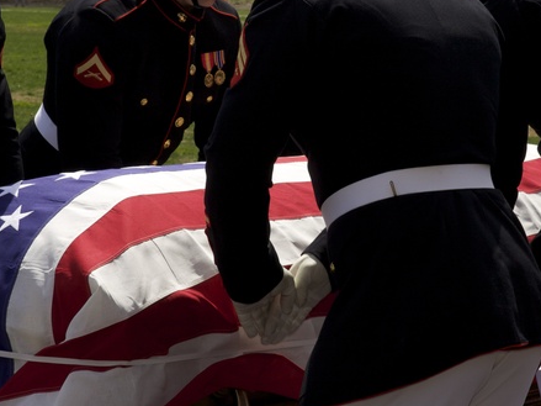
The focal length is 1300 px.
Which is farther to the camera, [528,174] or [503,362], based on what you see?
[528,174]

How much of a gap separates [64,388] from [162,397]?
201 mm

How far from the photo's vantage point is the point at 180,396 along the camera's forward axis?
8.64ft

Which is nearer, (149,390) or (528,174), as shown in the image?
(149,390)

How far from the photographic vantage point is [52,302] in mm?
2576

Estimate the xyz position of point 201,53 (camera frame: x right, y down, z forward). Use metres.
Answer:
(-0.23, -0.50, 4.33)

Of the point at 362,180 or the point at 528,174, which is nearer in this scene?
the point at 362,180

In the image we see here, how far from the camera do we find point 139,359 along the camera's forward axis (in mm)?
2563

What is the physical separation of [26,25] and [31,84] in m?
12.2

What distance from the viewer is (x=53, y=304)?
257 centimetres

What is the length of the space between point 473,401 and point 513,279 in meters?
0.25

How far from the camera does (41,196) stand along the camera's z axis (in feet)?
9.51

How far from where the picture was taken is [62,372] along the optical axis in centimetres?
255

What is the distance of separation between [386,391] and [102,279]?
2.09 feet

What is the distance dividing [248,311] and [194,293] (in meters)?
0.25

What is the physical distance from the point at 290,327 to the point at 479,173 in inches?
18.6

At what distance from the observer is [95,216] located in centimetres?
278

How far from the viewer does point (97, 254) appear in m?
2.65

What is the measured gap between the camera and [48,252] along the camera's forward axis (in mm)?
2659

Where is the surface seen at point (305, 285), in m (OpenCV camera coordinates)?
(0.07, 0.16, 2.45)

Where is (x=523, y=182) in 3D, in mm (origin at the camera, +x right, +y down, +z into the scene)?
(728, -60, 3718)
